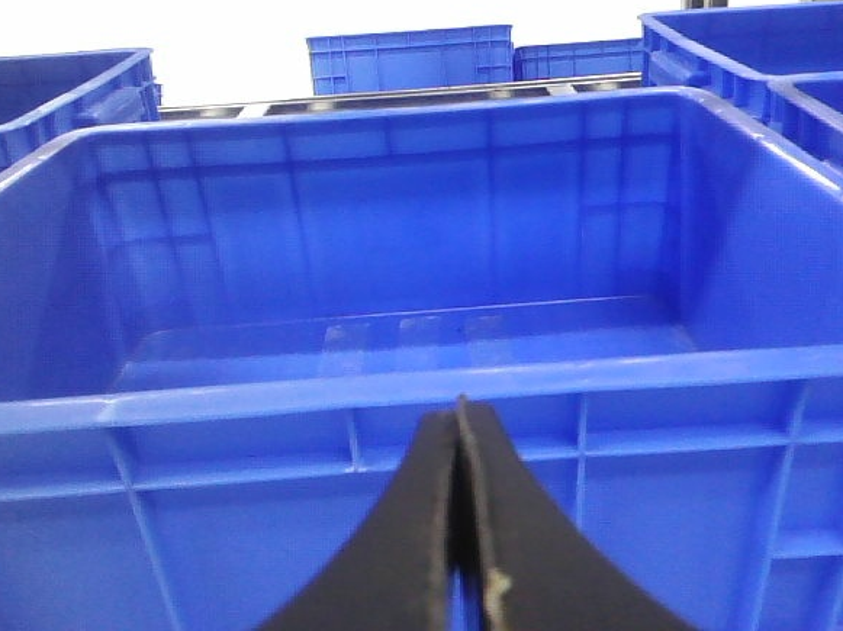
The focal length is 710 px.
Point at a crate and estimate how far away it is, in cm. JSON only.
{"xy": [469, 54], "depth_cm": 140.7}
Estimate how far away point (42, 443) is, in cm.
20.8
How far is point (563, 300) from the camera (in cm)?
54.1
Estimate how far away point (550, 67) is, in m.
1.683
